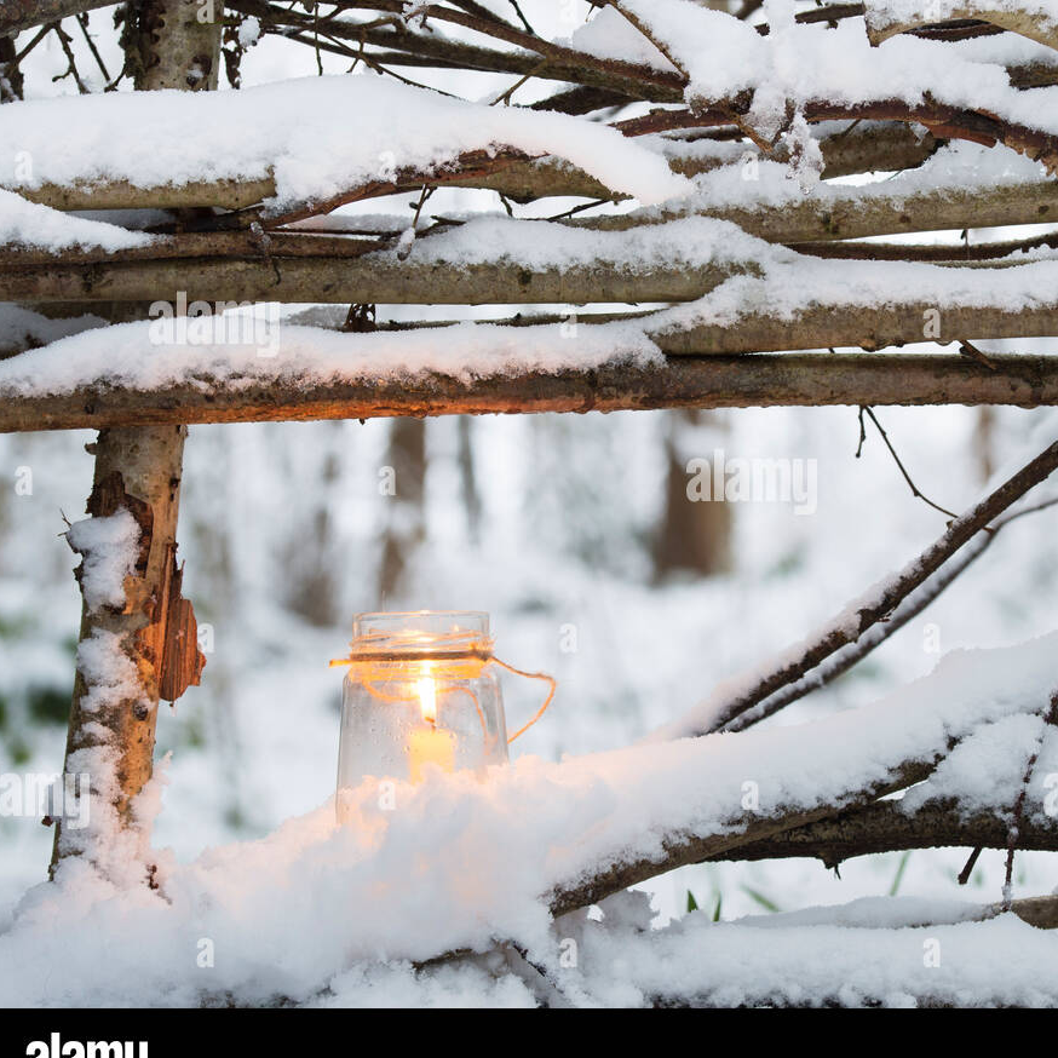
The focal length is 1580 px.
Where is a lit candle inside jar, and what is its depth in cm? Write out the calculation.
Position in the image: (427, 735)
Endpoints: (423, 777), (427, 665)
Span in the image = sqrt((427 - 423)^2 + (777 - 665)^2) = 112 px
True span ≈ 5.9 cm
Depth = focal length * true span / span in the image = 1580 * 5.9 / 112 = 83.2 cm
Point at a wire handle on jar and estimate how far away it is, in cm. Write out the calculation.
Position in the image: (458, 655)
Endpoints: (332, 660), (553, 693)
Span in the image = sqrt((553 - 332)^2 + (693 - 660)^2) = 223 px
True span ≈ 11.6 cm
Depth = focal length * true span / span in the image = 1580 * 11.6 / 223 = 82.2 cm
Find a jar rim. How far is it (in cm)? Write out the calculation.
Position in the image: (420, 630)
Endpoints: (354, 632), (488, 628)
Span in the image = sqrt((488 - 354)^2 + (632 - 628)^2) = 134 px
True span ≈ 6.9 cm
Depth = focal length * true span / span in the image = 1580 * 6.9 / 134 = 81.4 cm
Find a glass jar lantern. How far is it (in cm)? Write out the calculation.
Position in the image: (421, 700)
Endpoints: (337, 785), (488, 633)
Span in the image = sqrt((488 - 337)^2 + (785 - 633)^2) = 214 px
True span ≈ 11.2 cm
Depth = focal length * true span / span in the image = 1580 * 11.2 / 214 = 82.7 cm
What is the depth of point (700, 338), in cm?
76.0
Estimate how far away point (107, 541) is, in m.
0.76
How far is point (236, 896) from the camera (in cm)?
69.9
